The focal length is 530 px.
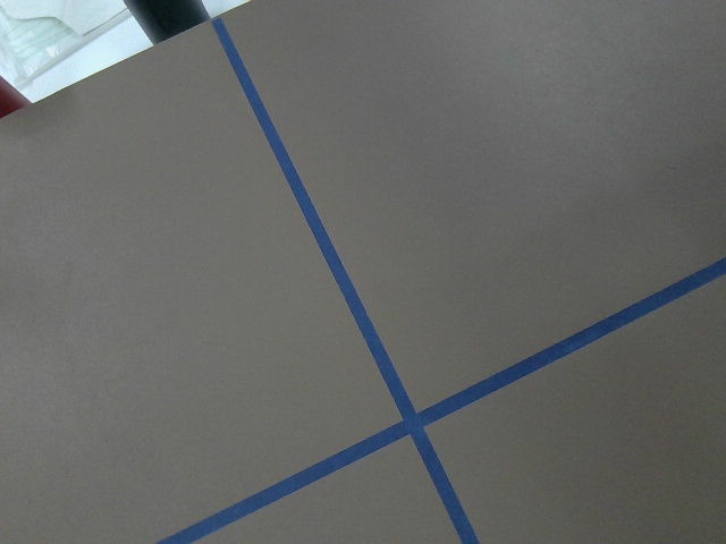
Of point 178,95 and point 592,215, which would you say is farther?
point 178,95

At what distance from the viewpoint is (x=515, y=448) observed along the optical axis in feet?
1.135

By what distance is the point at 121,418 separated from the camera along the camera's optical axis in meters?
0.380

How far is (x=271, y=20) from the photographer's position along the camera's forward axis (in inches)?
18.52

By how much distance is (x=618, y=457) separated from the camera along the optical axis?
33.8cm

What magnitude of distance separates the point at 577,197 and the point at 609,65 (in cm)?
12.1

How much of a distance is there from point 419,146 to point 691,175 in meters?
0.203

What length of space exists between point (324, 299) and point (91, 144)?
0.250 metres

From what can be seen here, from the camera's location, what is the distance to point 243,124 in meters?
0.442

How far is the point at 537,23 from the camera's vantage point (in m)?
0.442

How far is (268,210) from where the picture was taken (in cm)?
41.6

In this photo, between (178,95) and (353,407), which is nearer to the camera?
(353,407)

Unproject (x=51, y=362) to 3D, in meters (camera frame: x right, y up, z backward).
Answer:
(-0.235, -0.066, -0.397)

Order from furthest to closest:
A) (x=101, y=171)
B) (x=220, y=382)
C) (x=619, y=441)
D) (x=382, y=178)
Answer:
(x=101, y=171) > (x=382, y=178) > (x=220, y=382) > (x=619, y=441)

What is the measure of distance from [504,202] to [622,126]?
0.111 meters

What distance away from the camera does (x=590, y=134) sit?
407 mm

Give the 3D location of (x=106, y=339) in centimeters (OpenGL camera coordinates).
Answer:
(-19.4, -4.9, -39.8)

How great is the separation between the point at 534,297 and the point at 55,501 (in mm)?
366

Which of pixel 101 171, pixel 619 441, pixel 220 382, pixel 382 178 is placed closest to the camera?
pixel 619 441

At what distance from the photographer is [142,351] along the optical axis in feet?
1.288

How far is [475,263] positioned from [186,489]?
0.257 meters

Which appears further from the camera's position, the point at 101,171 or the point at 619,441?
the point at 101,171

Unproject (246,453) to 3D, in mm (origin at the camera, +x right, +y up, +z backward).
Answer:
(-81, -123, -364)
